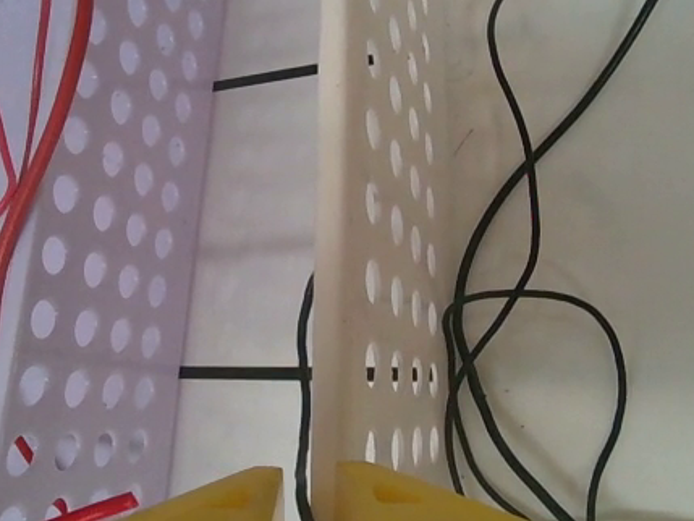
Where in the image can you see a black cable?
(492, 225)

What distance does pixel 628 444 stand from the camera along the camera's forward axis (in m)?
0.159

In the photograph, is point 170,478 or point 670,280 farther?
point 170,478

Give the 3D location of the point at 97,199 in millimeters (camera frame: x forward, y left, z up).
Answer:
(152, 61, 15)

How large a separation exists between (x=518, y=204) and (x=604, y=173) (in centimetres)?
2.3

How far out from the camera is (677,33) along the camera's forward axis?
17.7 cm

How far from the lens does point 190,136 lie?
20.0 cm

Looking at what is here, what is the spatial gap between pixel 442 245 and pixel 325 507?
3.71 inches

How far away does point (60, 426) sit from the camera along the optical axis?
13.9 centimetres

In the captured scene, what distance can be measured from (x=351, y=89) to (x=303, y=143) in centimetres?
9.4

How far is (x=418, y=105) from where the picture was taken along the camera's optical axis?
6.17 inches

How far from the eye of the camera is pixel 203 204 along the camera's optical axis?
0.693ft

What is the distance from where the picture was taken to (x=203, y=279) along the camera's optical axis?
20.5 cm

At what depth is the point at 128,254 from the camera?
16.6 centimetres

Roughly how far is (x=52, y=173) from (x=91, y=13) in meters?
0.038

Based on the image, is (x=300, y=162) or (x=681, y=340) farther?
(x=300, y=162)

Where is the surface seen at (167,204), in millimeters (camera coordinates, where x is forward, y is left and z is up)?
(186, 53, 17)

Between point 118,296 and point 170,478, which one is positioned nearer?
point 118,296
